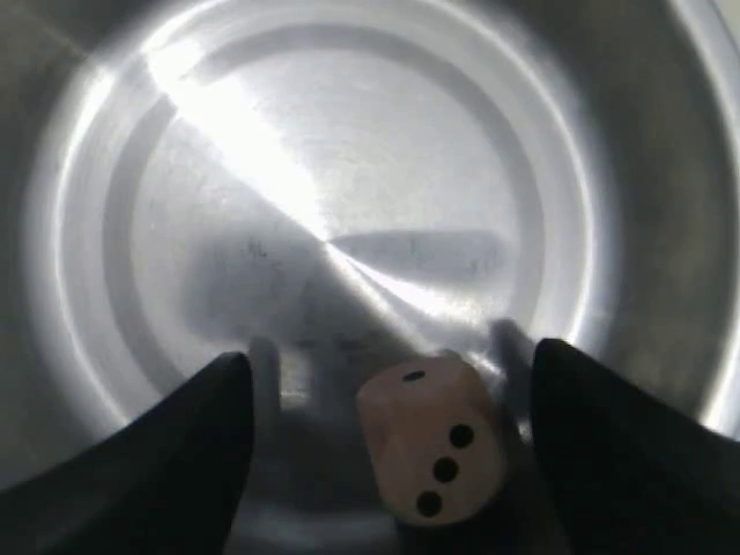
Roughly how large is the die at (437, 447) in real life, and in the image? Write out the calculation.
Actual size ≈ 3.7 cm
Endpoints: (414, 361), (458, 522)
Size in the image = √((458 − 414)² + (522 − 361)²) = 167 px
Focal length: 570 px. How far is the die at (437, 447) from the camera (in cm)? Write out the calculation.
Depth = focal length × actual size ÷ size in the image = 570 × 3.7 ÷ 167 = 12.6 cm
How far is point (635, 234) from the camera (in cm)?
13.7
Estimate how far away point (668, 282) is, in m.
0.125
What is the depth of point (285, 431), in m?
0.149
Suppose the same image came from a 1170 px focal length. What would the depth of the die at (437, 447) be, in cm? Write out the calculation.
Depth = focal length × actual size ÷ size in the image = 1170 × 3.7 ÷ 167 = 25.9 cm
